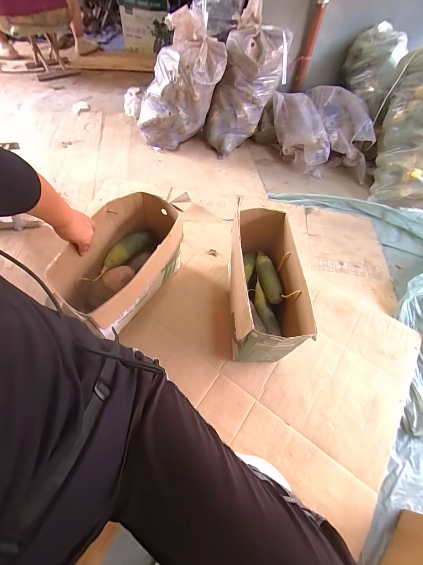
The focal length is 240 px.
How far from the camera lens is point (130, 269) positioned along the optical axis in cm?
73.2

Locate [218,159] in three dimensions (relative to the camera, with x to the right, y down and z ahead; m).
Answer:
(0.038, -0.652, 1.290)

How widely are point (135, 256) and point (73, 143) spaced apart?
101.8 centimetres

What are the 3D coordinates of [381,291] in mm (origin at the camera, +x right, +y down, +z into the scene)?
(628, 35, 893)

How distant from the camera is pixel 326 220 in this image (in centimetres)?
109.2

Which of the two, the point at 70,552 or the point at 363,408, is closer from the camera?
the point at 70,552

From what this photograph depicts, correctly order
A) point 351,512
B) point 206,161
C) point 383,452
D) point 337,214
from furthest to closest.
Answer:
point 206,161 > point 337,214 > point 383,452 > point 351,512

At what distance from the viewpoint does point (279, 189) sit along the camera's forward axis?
3.916ft

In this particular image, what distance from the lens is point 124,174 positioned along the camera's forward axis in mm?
1158

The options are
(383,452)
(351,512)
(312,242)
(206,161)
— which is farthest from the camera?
(206,161)

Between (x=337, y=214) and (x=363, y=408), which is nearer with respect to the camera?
(x=363, y=408)

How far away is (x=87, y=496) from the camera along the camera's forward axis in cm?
26.8

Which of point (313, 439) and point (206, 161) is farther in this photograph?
point (206, 161)

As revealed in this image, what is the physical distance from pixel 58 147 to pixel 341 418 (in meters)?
1.724

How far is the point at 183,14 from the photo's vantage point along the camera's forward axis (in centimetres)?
91.6

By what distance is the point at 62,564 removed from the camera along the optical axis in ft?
0.851

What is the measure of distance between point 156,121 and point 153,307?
0.962m

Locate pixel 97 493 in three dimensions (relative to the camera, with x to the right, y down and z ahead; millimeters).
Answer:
(-130, 240, 276)

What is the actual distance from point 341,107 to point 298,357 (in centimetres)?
122.7

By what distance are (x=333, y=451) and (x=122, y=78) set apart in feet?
8.392

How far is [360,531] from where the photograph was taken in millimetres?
557

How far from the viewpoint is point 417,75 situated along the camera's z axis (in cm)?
100.8

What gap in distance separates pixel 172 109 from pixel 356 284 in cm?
111.5
